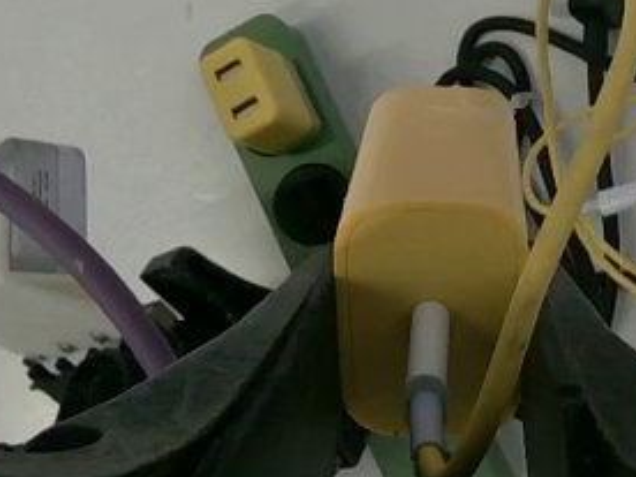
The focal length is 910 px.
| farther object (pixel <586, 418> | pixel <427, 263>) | Pixel <427, 263> |
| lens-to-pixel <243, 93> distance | 38.6 cm |
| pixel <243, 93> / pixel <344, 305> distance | 27.2 cm |
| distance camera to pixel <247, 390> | 8.9 cm |
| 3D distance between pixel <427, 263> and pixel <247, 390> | 4.2 cm |
